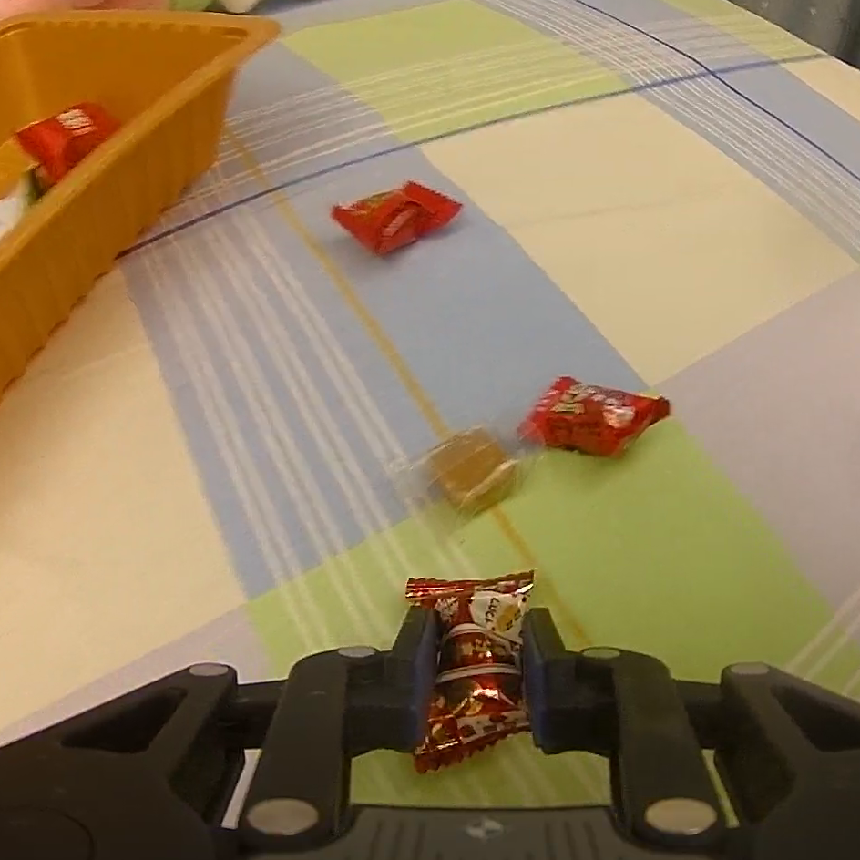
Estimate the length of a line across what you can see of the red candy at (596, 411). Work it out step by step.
Physical size ≈ 2.0 cm
Edges: (588, 452), (602, 387)
Size in pixels = sqrt((602 - 588)^2 + (452 - 387)^2) = 66 px
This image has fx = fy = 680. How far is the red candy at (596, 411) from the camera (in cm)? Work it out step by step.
Depth = focal length * physical size / size in pixels = 680 * 2.0 / 66 = 20.6 cm
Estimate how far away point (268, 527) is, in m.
0.19
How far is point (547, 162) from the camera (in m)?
0.30
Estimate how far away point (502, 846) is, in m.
0.06
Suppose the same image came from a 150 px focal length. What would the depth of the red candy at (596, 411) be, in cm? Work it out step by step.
Depth = focal length * physical size / size in pixels = 150 * 2.0 / 66 = 4.5 cm
